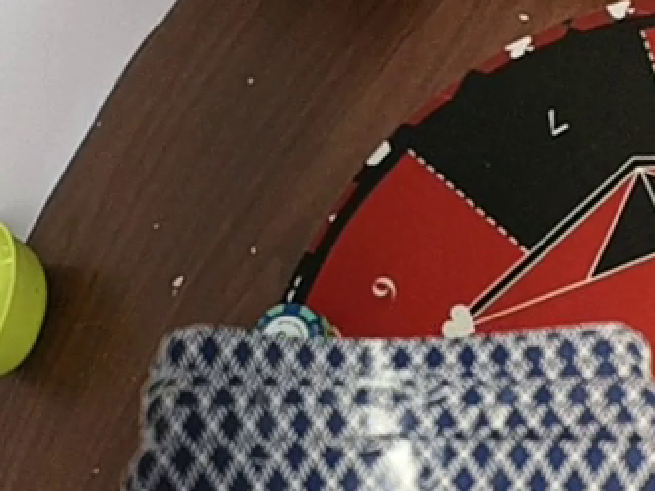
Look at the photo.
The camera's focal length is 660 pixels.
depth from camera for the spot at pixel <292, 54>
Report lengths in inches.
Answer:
Roughly 16.4 in
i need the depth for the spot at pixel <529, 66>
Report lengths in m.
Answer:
Roughly 0.328 m
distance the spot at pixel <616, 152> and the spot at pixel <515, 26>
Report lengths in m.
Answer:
Roughly 0.101 m
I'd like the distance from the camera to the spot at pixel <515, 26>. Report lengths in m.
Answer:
Roughly 0.345 m
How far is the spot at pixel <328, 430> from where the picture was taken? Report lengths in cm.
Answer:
Roughly 6.3 cm
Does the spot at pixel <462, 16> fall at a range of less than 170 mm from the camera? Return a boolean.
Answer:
False
